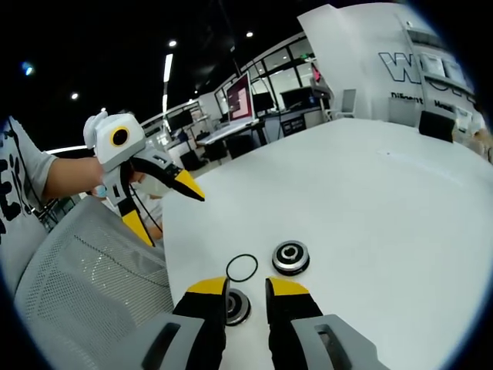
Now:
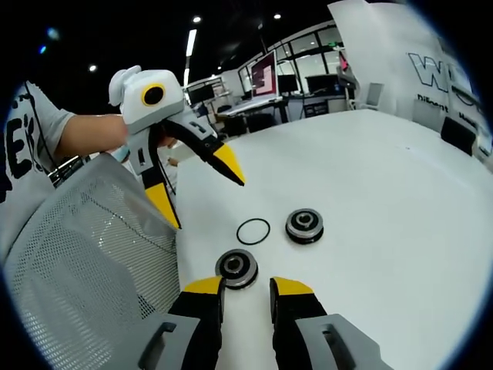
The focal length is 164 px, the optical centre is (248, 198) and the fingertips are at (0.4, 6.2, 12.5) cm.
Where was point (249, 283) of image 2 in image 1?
[244, 318]
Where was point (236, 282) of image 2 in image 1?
[231, 320]
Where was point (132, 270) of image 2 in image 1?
[131, 307]
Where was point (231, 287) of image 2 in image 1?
[228, 324]
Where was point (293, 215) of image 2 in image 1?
[279, 249]
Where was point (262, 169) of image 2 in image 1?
[244, 200]
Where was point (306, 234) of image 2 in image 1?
[293, 267]
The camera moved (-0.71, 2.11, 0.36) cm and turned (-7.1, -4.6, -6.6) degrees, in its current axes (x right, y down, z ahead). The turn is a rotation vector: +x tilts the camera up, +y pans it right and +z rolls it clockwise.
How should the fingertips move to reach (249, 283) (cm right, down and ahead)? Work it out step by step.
Same point in image 1: (244, 318)
Lens distortion: too large to triangulate
Depth by eye ≈ 13.8 cm
Right of the camera ≈ 0.2 cm
Down from the camera ≈ 7.9 cm
From the fingertips = (right, down, depth) - fingertips = (0.2, 7.9, 13.8) - (0.4, 6.2, 12.5) = (-0.2, 1.7, 1.3) cm
Is that point where the fingertips would close? maybe
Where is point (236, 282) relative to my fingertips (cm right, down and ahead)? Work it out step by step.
Same point in image 1: (231, 320)
Lens distortion: too large to triangulate
Depth by eye ≈ 13.5 cm
Right of the camera ≈ -1.1 cm
Down from the camera ≈ 7.7 cm
From the fingertips = (right, down, depth) - fingertips = (-1.1, 7.7, 13.5) - (0.4, 6.2, 12.5) = (-1.5, 1.5, 1.0) cm
Is that point where the fingertips would close? maybe
